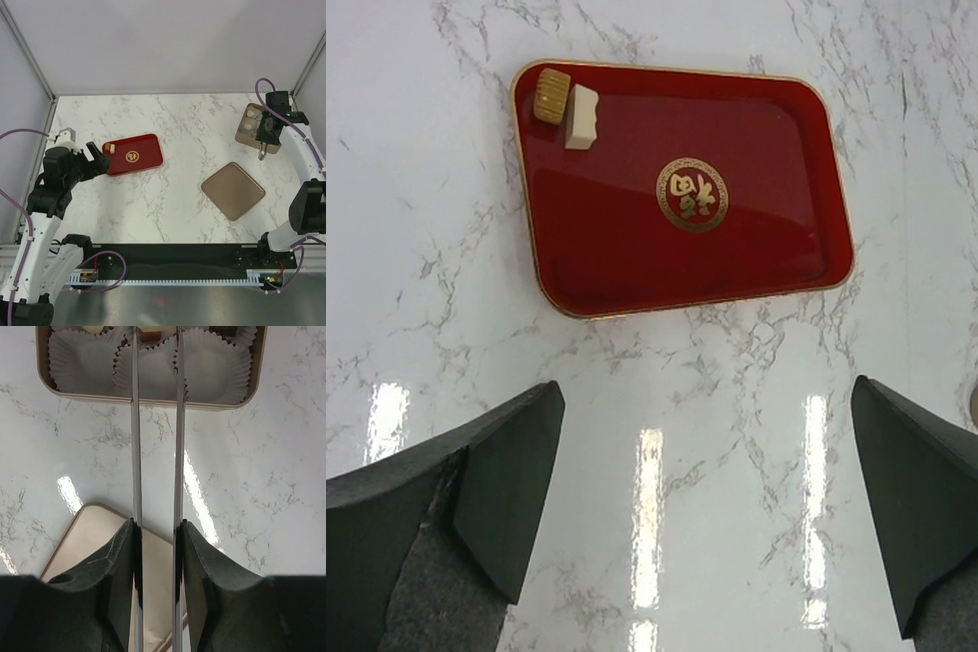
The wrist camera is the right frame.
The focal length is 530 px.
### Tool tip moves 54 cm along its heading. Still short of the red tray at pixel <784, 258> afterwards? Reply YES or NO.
NO

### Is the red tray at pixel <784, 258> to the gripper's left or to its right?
right

